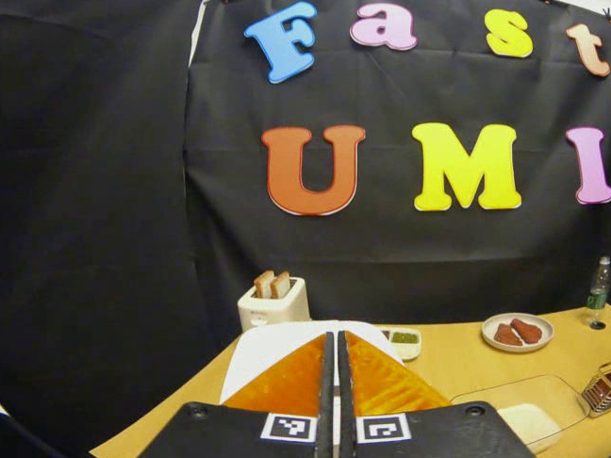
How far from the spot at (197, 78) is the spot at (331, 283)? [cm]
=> About 88.5 cm.
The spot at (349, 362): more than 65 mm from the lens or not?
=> Yep
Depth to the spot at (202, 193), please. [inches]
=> 36.1 in, roughly.
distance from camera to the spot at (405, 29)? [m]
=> The camera is 0.713 m from the spot at (405, 29).
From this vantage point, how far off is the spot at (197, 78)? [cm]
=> Roughly 86.9 cm from the viewpoint.
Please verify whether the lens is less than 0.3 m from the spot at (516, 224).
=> Nope
